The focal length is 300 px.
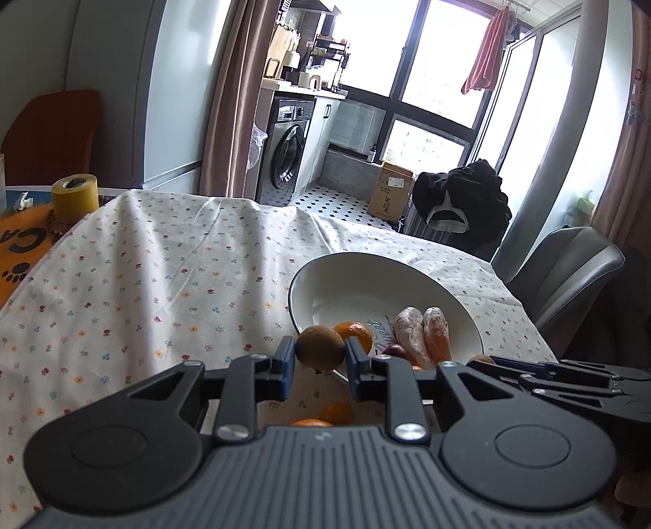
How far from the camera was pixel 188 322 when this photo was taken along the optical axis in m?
0.259

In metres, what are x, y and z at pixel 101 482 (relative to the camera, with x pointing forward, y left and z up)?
(0.035, 0.042, -0.040)

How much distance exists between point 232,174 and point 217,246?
3.127ft

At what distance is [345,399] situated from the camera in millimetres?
237

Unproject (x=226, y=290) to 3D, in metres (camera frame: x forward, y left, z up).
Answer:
(0.306, 0.098, -0.020)

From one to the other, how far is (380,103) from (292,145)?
1196 mm

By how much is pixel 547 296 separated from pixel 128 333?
128.2cm

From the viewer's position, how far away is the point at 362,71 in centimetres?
235.4

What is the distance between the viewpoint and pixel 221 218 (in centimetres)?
43.0

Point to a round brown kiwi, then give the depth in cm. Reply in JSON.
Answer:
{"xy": [319, 347], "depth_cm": 13.8}

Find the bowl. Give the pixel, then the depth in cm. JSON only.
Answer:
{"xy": [354, 273], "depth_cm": 35.0}

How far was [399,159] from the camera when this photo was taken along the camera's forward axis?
2.681 m

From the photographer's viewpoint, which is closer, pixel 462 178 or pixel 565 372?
pixel 565 372

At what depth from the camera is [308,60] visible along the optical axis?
89.21 inches

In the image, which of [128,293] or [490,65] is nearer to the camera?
[128,293]

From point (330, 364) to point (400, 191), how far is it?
2.428 meters

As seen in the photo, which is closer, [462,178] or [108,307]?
[108,307]

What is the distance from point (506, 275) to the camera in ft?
3.974

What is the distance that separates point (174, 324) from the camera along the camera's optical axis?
9.92 inches
